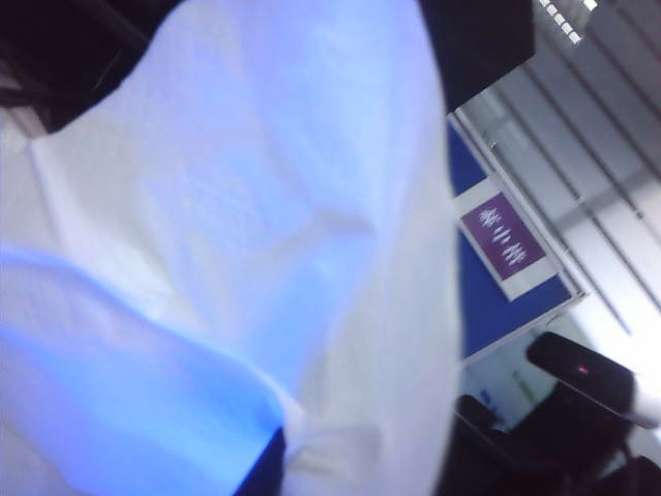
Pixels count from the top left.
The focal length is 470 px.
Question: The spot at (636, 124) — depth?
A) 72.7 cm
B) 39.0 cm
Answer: A

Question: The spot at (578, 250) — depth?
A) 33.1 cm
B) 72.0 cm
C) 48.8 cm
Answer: B

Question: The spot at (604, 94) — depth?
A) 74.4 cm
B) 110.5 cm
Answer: A

